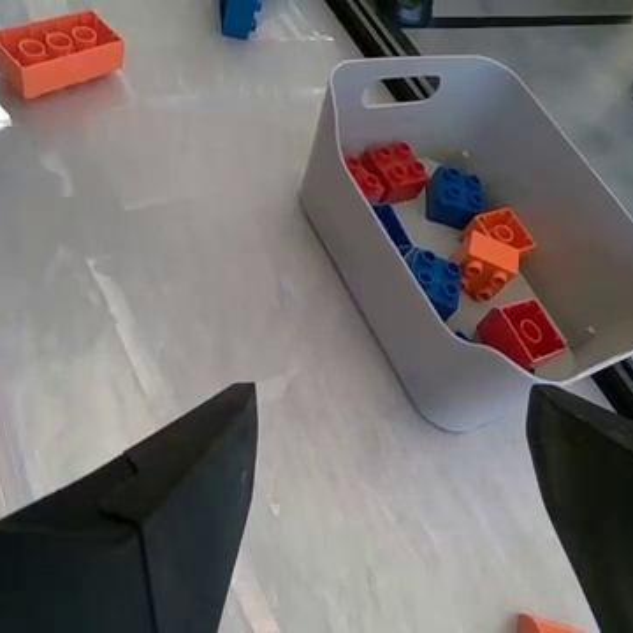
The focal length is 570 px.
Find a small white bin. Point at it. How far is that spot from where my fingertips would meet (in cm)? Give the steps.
Where the fingertips would meet: at (391, 413), depth ≈ 10.9 cm
Small white bin: at (547, 231), depth ≈ 35.2 cm
Forward = object depth - fingertip depth = 35.2 - 10.9 = 24.3 cm
Right of the fingertips ≈ 12.0 cm
Down from the fingertips ≈ -7.1 cm
Straight-line distance = sqrt(forward^2 + right^2 + down^2) = sqrt(24.3^2 + 12.0^2 + (-7.1)^2) = 28.0 cm
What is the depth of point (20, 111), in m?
0.312
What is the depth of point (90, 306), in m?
0.268
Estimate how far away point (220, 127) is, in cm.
35.8
